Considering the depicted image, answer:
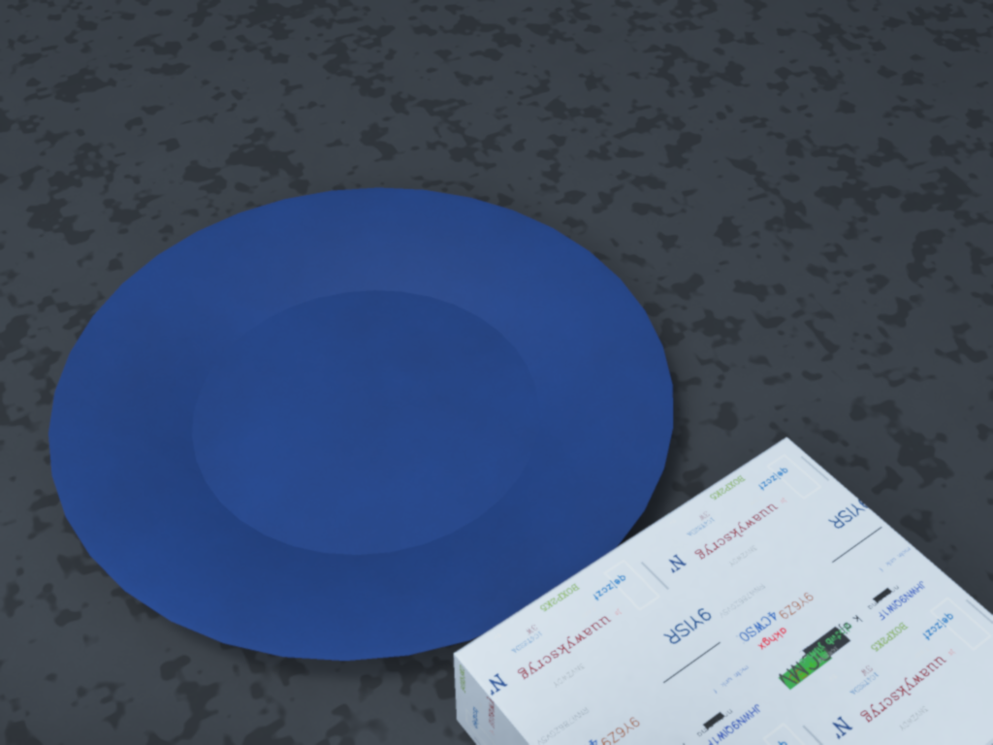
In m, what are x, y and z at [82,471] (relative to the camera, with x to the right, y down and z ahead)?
(-0.130, 0.031, 0.437)

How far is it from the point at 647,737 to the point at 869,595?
7.6cm

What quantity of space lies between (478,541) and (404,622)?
39 millimetres

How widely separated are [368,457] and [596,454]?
74mm

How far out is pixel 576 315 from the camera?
0.486 m

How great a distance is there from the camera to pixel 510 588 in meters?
0.408

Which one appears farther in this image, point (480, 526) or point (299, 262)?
point (299, 262)

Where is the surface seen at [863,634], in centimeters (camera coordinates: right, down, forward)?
(9.8, 7.0, 36.9)

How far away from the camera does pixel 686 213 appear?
21.25 inches

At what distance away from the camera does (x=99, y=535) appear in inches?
16.50

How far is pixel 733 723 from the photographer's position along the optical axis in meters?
0.352

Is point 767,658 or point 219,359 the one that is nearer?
point 767,658

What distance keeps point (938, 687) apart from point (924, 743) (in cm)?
1.7

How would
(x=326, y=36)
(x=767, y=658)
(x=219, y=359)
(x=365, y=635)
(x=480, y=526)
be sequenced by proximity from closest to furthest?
(x=767, y=658), (x=365, y=635), (x=480, y=526), (x=219, y=359), (x=326, y=36)

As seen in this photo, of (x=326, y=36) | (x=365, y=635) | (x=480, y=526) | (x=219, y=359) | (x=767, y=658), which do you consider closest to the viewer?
(x=767, y=658)

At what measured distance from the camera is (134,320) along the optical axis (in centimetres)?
48.2

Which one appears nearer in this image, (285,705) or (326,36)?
(285,705)

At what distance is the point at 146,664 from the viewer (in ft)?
1.333

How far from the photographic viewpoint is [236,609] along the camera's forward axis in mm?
403

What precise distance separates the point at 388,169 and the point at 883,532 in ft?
0.851

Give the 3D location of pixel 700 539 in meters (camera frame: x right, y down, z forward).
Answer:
(0.058, 0.047, 0.390)

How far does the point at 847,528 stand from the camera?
0.393 metres

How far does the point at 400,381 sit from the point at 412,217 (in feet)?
0.245
